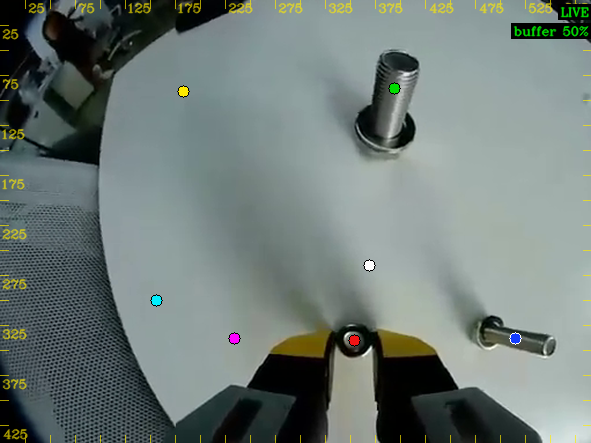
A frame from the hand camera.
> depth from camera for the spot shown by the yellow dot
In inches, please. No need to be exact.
8
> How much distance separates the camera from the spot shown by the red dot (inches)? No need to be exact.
4
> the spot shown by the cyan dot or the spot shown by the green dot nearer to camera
spot shown by the green dot
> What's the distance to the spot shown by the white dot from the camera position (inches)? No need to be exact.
5
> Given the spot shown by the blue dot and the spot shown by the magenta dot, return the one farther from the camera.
spot shown by the magenta dot
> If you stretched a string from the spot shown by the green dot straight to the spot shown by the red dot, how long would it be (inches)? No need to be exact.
5
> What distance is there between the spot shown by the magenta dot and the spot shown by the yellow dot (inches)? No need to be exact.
9
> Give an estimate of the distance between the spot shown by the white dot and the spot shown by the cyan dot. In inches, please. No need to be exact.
6
